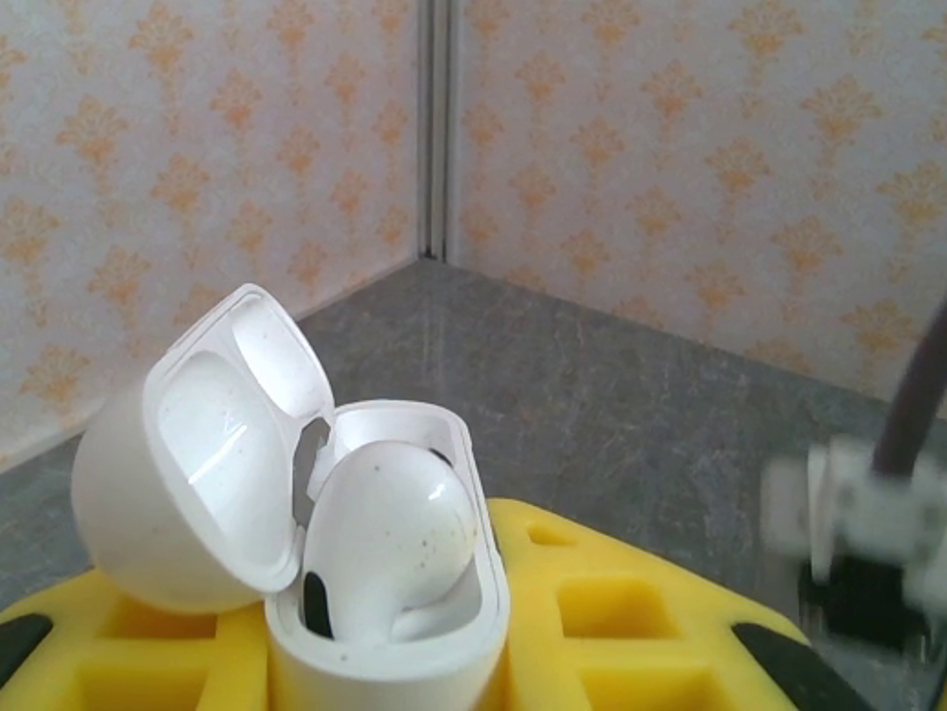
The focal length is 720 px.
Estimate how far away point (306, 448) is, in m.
0.08
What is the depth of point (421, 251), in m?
0.92
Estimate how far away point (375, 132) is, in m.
0.81
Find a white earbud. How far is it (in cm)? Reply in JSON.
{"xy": [393, 519], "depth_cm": 6.0}
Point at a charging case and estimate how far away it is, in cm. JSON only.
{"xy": [187, 490], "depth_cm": 5.3}
